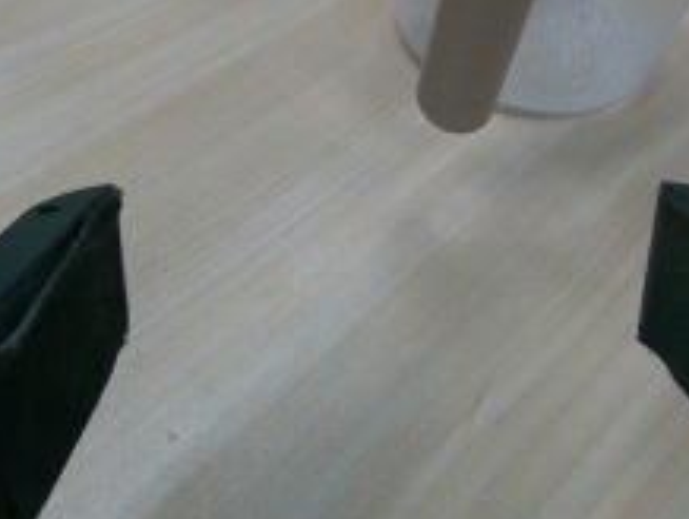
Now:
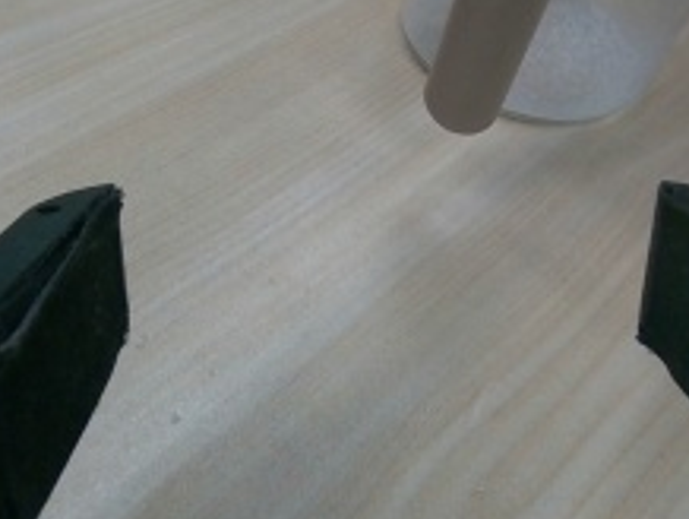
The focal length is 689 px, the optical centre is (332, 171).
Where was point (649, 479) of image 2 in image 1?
[660, 483]
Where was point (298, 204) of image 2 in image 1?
[294, 210]
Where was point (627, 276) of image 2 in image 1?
[635, 272]
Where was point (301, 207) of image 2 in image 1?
[298, 214]
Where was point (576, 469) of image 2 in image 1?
[584, 475]
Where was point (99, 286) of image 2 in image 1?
on the gripper
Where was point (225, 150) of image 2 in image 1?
[220, 158]
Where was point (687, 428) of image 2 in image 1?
out of view
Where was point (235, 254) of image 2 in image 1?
[231, 265]
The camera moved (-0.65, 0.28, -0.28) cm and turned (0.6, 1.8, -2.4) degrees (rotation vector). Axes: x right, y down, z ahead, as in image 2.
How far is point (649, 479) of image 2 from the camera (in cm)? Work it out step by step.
In image 1: (660, 483)
Lens distortion: small
Corrected for the turn = (660, 483) rotated by (-0.6, -1.8, 2.4) degrees = (622, 500)
Disparity in x = 622 − 649 = -27 px
Pixels from centre = 622 − 332 = 290 px
Depth = (focal length × move right − pixels from centre × move ahead) / disparity = (689 × (-0.65) − 290 × (-0.28)) / (-27) = (-447.85 − (-81.2)) / (-27) = -366.65 / (-27) = 13.6 cm
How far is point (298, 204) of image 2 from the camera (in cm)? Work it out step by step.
In image 1: (294, 210)
Lens distortion: small
Corrected for the turn = (294, 210) rotated by (-0.6, -1.8, 2.4) degrees = (270, 215)
Disparity in x = 270 − 298 = -28 px
Pixels from centre = 270 − 332 = -62 px
Depth = (focal length × move right − pixels from centre × move ahead) / disparity = (689 × (-0.65) − (-62) × (-0.28)) / (-28) = (-447.85 − 17.36) / (-28) = -465.21 / (-28) = 16.6 cm
